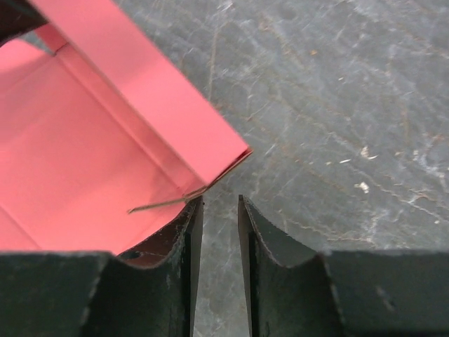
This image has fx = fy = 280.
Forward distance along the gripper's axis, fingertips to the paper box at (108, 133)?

1.8 in

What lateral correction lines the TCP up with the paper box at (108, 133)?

left: 2.7 in

